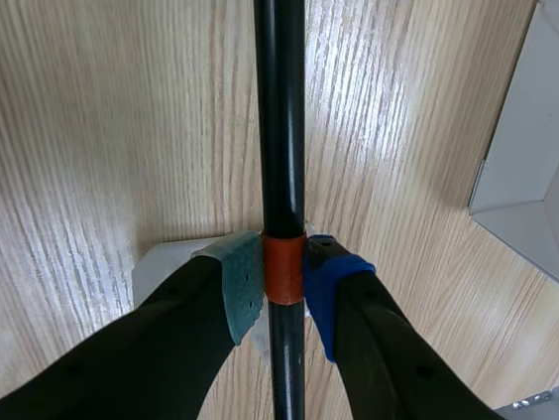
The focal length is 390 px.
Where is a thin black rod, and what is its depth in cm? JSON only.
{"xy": [281, 119], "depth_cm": 9.1}
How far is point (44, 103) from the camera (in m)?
0.129
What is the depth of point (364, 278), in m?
0.090
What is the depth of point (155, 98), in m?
0.141
